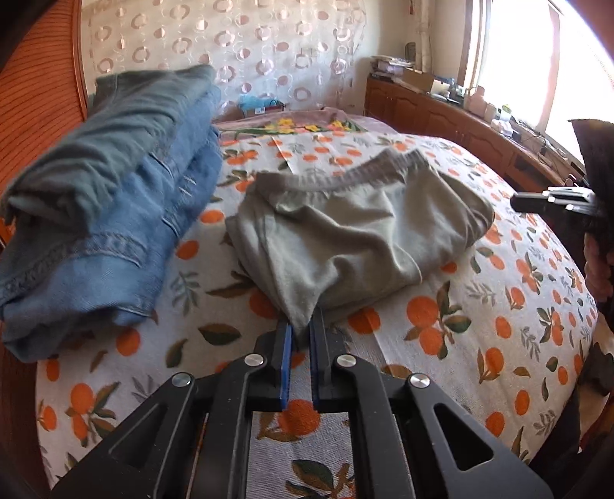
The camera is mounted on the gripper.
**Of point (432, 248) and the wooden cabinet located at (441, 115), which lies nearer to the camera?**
point (432, 248)

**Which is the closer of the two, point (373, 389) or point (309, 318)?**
point (373, 389)

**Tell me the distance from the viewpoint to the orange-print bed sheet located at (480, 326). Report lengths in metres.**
0.134 m

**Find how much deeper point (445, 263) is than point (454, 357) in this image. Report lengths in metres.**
0.038 m

